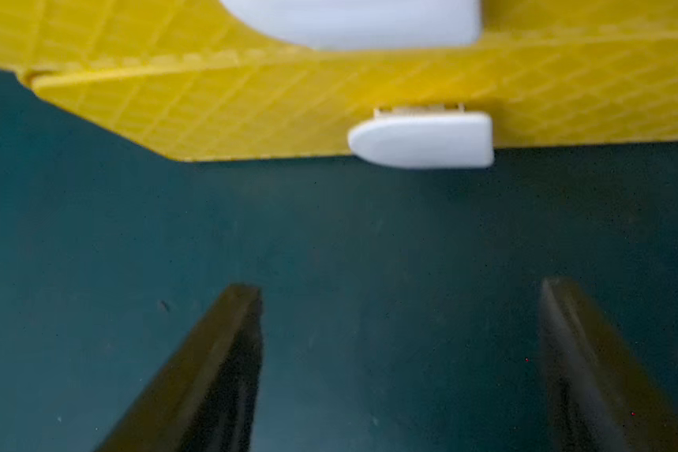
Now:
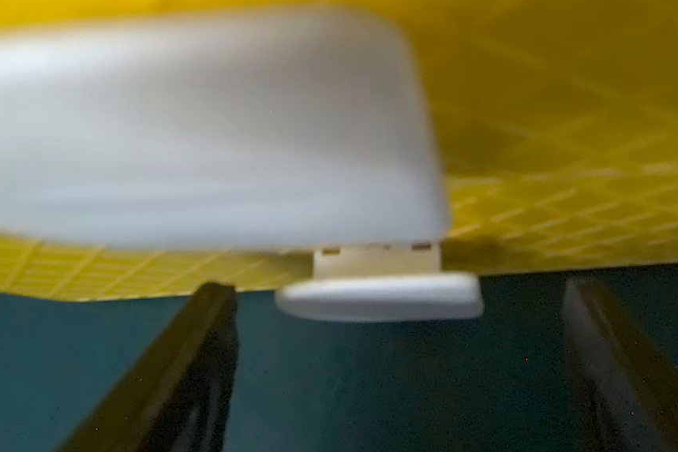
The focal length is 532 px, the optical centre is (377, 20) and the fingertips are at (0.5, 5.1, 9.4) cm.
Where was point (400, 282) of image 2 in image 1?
[438, 120]
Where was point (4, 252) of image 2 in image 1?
[164, 95]
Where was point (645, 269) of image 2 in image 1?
[617, 148]
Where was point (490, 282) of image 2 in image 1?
[498, 149]
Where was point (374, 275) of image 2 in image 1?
[420, 114]
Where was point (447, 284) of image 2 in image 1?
[470, 123]
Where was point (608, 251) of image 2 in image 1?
[587, 123]
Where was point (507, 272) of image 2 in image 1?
[511, 145]
